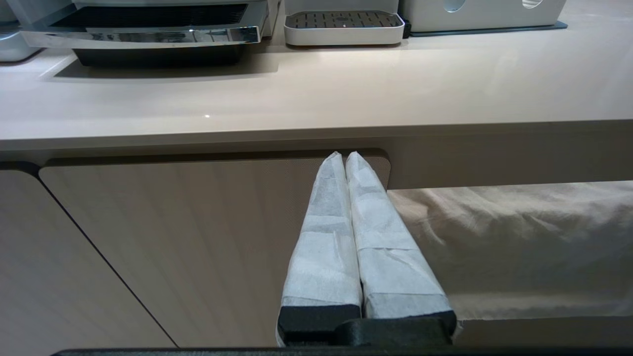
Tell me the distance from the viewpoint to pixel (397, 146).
14.4 inches
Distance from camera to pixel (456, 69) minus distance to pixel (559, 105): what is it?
3.0 inches
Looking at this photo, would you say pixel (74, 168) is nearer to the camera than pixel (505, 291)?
yes
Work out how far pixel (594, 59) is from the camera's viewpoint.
18.6 inches
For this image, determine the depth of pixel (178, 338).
26.9 inches
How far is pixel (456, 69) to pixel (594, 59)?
8.6 inches
